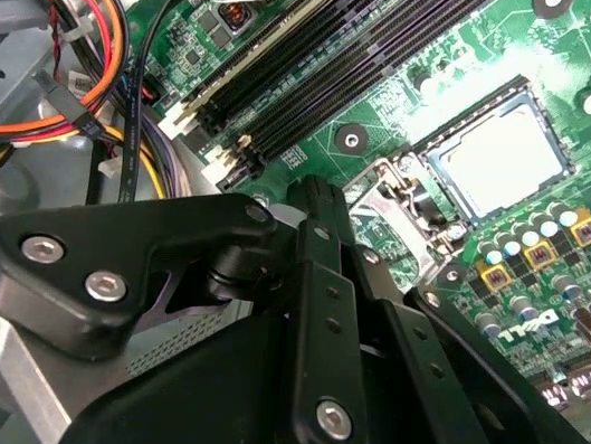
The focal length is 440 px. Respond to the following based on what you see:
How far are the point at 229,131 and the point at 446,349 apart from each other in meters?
0.10

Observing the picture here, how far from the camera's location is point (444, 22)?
0.14 meters

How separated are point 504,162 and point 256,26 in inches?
3.81

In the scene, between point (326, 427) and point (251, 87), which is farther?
point (251, 87)

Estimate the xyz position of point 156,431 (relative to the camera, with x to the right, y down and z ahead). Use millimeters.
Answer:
(-18, 28, 57)

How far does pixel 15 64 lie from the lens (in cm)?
15.7

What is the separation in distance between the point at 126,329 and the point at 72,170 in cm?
13.7

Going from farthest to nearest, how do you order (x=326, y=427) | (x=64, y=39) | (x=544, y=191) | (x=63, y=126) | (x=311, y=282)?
(x=544, y=191) → (x=64, y=39) → (x=63, y=126) → (x=311, y=282) → (x=326, y=427)

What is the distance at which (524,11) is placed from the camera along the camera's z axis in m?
0.14

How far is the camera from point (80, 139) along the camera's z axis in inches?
6.98

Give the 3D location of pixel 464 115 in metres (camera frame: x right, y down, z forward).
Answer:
(0.059, -0.037, 0.156)

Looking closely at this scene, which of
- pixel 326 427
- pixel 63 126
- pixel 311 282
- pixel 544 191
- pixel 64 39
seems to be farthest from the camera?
pixel 544 191

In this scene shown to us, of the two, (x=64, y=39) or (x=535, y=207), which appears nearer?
(x=64, y=39)

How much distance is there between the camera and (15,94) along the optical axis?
16.2 centimetres

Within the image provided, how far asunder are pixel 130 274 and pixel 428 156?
119 millimetres

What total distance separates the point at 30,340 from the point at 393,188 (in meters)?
0.13

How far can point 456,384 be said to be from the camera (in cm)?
8.5

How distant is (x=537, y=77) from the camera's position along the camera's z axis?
0.492ft

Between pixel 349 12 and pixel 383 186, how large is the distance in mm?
61

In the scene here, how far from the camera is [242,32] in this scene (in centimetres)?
14.3

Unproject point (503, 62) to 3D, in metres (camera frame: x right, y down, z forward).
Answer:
(0.069, -0.053, 0.148)

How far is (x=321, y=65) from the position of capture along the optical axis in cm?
14.6

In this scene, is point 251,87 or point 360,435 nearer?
point 360,435
